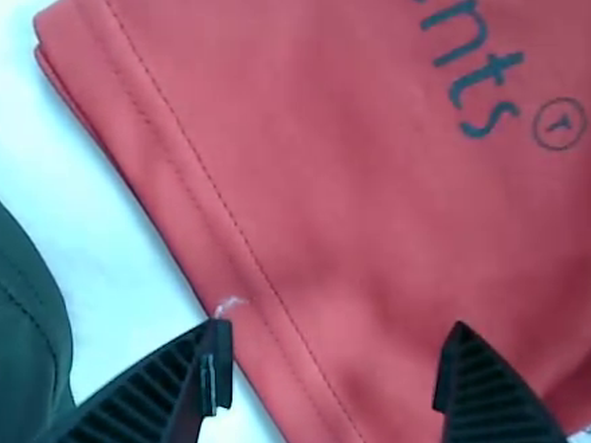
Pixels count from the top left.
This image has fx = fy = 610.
how far apart the spot at (356, 359) and the spot at (453, 357)
Give it in m. Number only. 0.047
How far does the camera sit from the spot at (453, 357), in m? Number only. 0.113
Who is nearer to the camera, the spot at (231, 435) or the spot at (243, 22)? spot at (243, 22)
Find the depth of the spot at (356, 359). Give it in m. Number only. 0.157
What distance separates the spot at (18, 341) from the camera, in m? Number only. 0.132
Estimate the distance between the camera and the spot at (422, 63). Give it in m. Number only. 0.139
